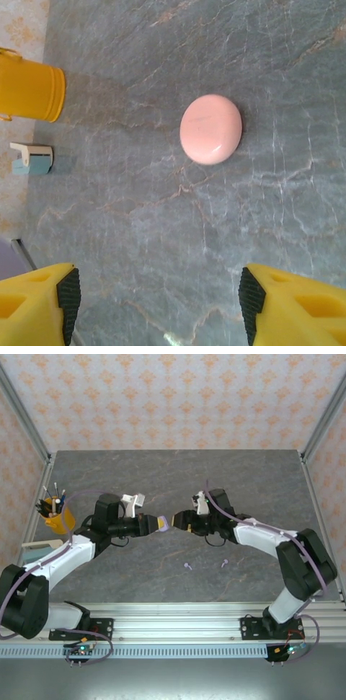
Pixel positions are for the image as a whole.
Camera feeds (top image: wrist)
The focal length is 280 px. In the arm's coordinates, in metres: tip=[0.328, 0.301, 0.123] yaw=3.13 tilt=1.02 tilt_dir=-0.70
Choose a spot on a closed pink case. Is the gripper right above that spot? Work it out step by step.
Closed pink case: pixel (211, 129)
Going straight down, the gripper lands at: (305, 246)
Offset right in the image ~ -0.047 m
Offset up in the image ~ 0.073 m
Image right, in the arm's axes = (cos(yaw), sin(yaw)) = (cos(3.13), sin(3.13)) = (-1.000, 0.012)
Image up, in the arm's axes = (-sin(yaw), cos(yaw)) = (-0.012, -1.000)
Move = offset right * image right + offset up * image up = -0.047 * (-1.000, 0.012) + 0.073 * (-0.012, -1.000) = (0.046, -0.074) m
New position = tip + move = (0.328, 0.301) + (0.046, -0.074) = (0.374, 0.227) m
Length of the move = sqrt(0.046**2 + (-0.074)**2) = 0.087 m
Lined up (within 0.02 m)? 0.087 >= 0.02, so no
